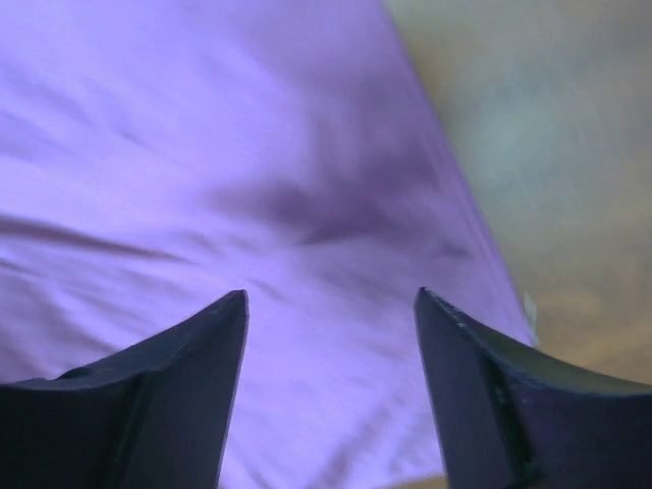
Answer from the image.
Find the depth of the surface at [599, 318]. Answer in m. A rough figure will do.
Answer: That's 0.18 metres.
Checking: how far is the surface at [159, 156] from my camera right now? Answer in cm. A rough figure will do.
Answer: The surface at [159, 156] sits about 17 centimetres away.
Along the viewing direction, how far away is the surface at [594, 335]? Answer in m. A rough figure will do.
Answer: Somewhere near 0.18 metres.
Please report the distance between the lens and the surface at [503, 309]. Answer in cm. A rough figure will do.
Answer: Roughly 18 centimetres from the viewpoint.
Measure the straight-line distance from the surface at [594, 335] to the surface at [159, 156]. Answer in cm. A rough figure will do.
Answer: Estimated: 21 centimetres.
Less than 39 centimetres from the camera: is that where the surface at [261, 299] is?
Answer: Yes.
